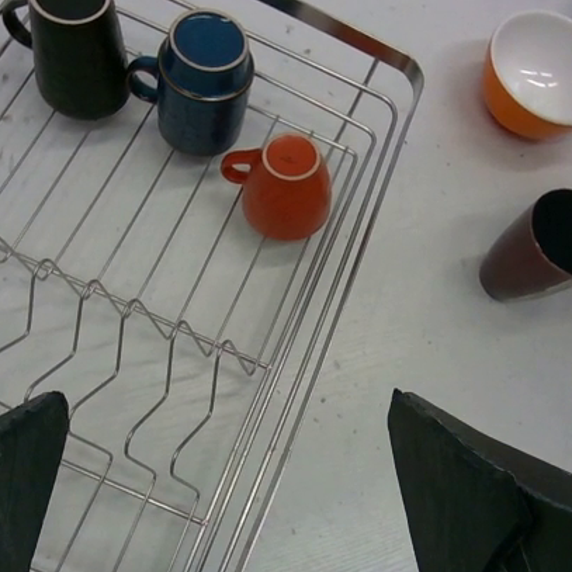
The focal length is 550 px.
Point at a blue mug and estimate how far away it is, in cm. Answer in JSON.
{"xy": [203, 68], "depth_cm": 33.3}
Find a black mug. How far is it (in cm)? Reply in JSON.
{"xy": [78, 47], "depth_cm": 34.0}
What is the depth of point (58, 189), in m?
0.41
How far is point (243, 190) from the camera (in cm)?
38.4
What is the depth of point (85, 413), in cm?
36.5
